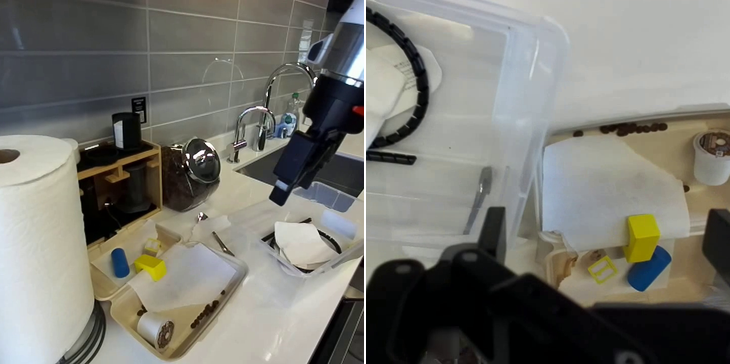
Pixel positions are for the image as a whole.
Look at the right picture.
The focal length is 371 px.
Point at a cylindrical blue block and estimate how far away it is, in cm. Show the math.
Location: (648, 272)
Endpoints: (630, 286), (666, 250)
Size in pixels = sqrt((666 - 630)^2 + (286 - 250)^2) = 51 px
Real size: about 6.7 cm
Distance from the camera = focal length * real size / size in pixels = 371 * 6.7 / 51 = 48.7 cm
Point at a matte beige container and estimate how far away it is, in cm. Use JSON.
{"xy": [676, 151], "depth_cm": 41.9}
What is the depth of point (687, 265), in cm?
51.7
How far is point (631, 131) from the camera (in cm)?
39.7
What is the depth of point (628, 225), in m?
0.425
